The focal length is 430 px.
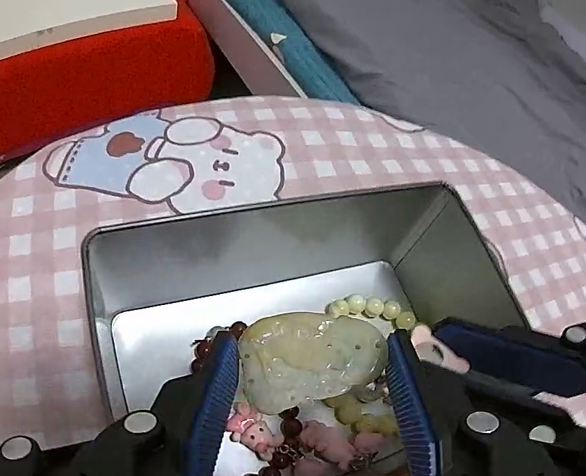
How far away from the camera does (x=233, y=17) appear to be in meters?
0.919

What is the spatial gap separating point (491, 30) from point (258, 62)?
24.51 inches

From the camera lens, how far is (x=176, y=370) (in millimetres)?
168

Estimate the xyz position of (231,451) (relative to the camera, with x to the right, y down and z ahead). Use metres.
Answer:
(-0.025, 0.084, 0.153)

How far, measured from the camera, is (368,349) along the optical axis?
12.1 cm

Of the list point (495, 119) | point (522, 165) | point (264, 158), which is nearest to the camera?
point (264, 158)

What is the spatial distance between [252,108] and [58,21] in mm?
839

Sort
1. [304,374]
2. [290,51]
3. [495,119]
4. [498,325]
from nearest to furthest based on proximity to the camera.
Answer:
[304,374] → [498,325] → [495,119] → [290,51]

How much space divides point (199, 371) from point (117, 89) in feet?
3.392

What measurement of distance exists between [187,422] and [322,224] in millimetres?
101

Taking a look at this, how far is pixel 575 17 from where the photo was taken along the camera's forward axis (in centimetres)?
118.5

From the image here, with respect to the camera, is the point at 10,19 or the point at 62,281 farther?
the point at 10,19

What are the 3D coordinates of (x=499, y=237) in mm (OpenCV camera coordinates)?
(134, 0, 258)

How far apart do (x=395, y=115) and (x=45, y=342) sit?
664mm

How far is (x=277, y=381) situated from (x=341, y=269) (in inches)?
4.10

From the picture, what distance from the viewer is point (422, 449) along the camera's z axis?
0.075 m

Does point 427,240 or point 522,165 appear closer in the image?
point 427,240

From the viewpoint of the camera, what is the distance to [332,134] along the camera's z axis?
0.872 feet

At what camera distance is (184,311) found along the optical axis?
18.3 centimetres

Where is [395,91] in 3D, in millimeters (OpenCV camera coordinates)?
(179, -258, 712)

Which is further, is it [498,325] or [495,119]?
[495,119]

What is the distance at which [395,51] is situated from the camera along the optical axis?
2.510 ft

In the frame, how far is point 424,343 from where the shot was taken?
0.133m
